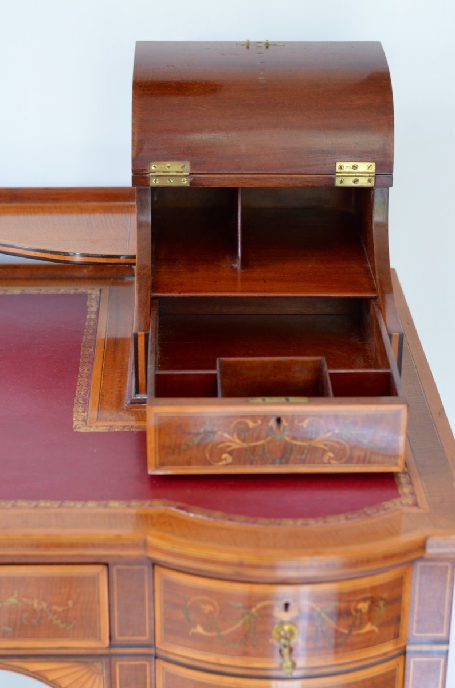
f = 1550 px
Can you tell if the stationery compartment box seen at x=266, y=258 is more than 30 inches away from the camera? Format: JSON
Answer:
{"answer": true}
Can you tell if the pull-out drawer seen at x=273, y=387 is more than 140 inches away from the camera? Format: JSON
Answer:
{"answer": false}
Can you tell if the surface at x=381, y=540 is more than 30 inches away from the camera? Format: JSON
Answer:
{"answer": true}
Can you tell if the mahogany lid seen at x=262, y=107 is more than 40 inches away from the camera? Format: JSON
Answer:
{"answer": true}
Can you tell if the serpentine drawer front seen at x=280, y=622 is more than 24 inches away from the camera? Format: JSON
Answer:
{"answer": true}
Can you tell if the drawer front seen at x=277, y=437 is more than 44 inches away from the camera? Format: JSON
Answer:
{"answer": true}
